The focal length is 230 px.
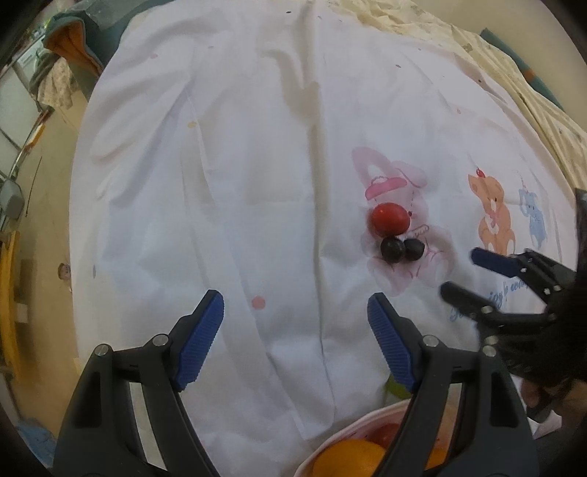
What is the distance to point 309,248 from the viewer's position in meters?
0.182

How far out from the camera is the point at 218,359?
0.470ft

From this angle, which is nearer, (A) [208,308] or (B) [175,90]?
(A) [208,308]

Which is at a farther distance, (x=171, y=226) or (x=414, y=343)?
(x=171, y=226)

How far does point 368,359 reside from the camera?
16.7 cm

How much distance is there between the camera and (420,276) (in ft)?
0.649

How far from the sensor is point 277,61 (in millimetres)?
238

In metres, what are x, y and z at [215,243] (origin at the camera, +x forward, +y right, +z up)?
(0.167, -0.061, -0.006)

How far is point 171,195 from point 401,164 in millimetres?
237

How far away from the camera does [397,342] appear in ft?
0.248

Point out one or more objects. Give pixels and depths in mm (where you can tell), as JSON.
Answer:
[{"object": "red cherry tomato", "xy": [389, 219], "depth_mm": 195}, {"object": "white cloth", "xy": [256, 165], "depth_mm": 194}, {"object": "pale pink bowl", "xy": [352, 429]}, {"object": "floor", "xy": [40, 219]}]

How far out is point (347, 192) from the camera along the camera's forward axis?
0.677ft

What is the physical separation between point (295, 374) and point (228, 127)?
0.231 meters

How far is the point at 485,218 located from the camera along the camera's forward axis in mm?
219

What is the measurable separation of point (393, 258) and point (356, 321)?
0.069 meters

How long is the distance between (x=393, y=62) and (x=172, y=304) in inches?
18.64

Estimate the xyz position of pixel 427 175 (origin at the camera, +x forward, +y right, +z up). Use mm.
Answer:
(227, 155, 71)

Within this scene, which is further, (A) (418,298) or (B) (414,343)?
(A) (418,298)
